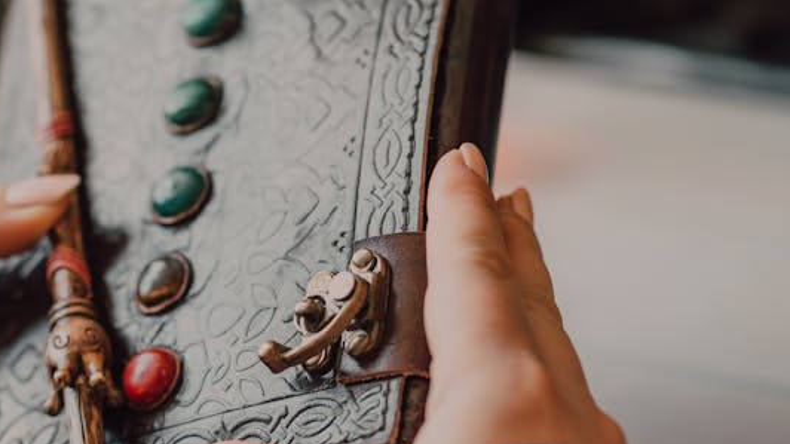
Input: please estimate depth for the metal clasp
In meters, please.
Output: 0.561m.
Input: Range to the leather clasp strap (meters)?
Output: 0.566m.
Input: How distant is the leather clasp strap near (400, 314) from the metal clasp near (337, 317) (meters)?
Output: 0.018m.
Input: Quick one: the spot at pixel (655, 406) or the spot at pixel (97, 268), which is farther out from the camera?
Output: The spot at pixel (655, 406).
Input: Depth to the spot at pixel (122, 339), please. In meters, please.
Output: 0.640m.
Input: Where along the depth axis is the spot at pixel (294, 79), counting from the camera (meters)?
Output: 0.649m.
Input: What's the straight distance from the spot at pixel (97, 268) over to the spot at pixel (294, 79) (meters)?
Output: 0.088m.
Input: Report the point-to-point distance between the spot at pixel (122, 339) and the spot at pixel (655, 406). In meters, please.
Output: 0.258m.
